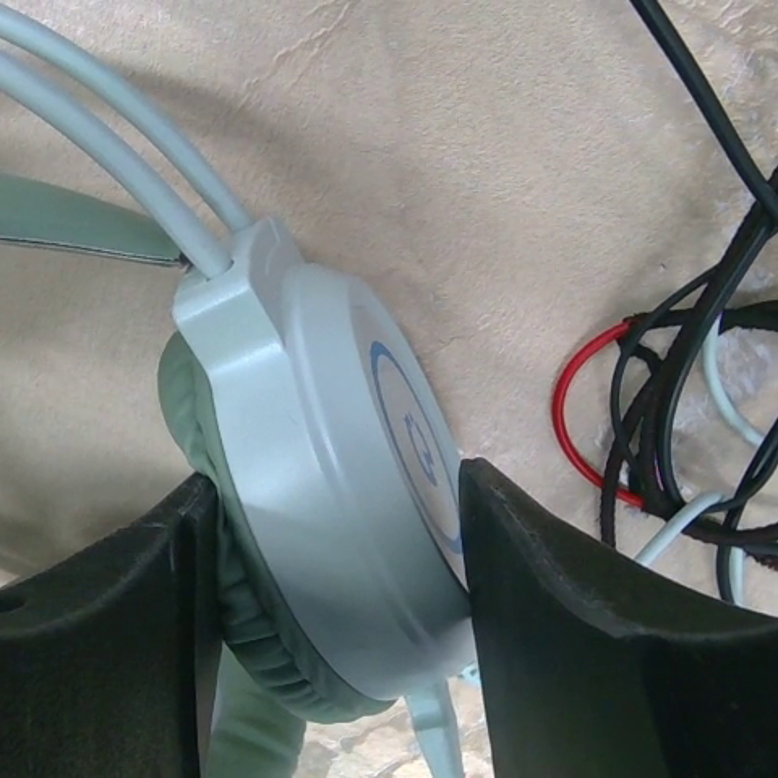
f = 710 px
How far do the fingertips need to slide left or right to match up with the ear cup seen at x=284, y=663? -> Approximately 11 mm left.
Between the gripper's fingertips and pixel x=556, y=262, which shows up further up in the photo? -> In the photo, pixel x=556, y=262 appears further up.
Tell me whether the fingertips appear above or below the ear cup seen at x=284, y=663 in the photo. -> In the photo, the fingertips are above the ear cup seen at x=284, y=663.
